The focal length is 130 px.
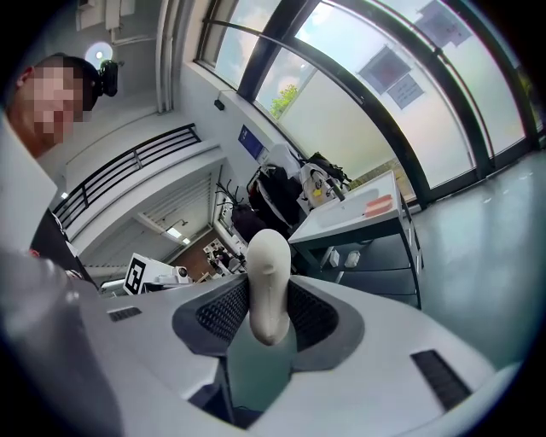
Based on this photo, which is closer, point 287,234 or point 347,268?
point 347,268

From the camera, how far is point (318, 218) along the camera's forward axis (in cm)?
97.6

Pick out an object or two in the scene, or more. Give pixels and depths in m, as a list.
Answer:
- cream oval soap bar (351, 259): 0.752 m

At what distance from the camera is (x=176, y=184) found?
6.217 ft

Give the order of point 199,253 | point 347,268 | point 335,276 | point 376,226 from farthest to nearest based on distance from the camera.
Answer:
point 199,253
point 335,276
point 347,268
point 376,226

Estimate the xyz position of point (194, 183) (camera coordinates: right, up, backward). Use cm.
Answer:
(-187.0, 76.1, -284.2)

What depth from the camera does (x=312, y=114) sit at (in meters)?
1.268

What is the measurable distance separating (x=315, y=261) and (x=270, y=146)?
1.430m

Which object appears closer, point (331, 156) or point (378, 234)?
point (378, 234)

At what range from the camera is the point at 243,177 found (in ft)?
7.701

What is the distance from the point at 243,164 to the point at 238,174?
337mm

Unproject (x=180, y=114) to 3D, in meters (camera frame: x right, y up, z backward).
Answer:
(-2.318, 2.558, -2.374)

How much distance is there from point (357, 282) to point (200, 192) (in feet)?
12.707

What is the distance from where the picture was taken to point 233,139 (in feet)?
6.329

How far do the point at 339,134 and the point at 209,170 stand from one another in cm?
230.0

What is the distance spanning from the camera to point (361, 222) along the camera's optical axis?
0.466m

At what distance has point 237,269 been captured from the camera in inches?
173.24

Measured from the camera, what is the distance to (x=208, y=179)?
10.403 ft
